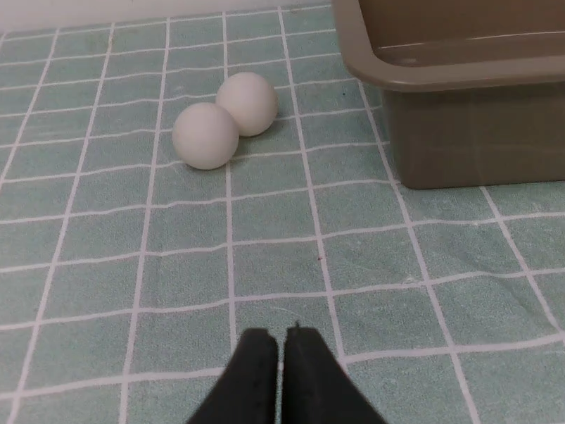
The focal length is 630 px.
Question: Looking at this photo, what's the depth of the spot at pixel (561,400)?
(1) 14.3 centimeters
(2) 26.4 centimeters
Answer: (2) 26.4 centimeters

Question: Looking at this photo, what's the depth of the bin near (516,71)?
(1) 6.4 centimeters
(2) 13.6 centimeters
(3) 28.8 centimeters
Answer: (3) 28.8 centimeters

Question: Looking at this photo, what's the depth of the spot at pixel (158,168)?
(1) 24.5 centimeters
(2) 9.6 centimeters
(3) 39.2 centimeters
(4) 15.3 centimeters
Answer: (3) 39.2 centimeters

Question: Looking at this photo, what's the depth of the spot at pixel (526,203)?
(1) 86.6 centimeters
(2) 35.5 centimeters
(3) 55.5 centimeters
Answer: (2) 35.5 centimeters

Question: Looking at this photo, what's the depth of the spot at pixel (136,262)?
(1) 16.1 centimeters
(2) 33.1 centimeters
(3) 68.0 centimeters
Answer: (2) 33.1 centimeters

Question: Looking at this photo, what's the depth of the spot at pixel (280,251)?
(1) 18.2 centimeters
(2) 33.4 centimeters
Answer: (2) 33.4 centimeters

